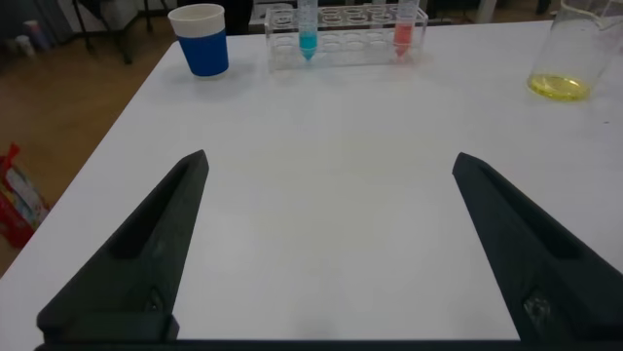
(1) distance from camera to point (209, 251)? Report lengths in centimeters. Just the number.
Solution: 26.5
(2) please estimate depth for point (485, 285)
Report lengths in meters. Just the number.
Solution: 0.236
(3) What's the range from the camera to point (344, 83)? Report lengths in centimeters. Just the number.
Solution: 46.4
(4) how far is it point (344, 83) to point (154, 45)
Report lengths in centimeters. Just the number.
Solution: 257.2
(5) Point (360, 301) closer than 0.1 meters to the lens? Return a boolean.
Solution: False
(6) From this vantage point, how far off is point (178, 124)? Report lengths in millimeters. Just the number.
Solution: 402
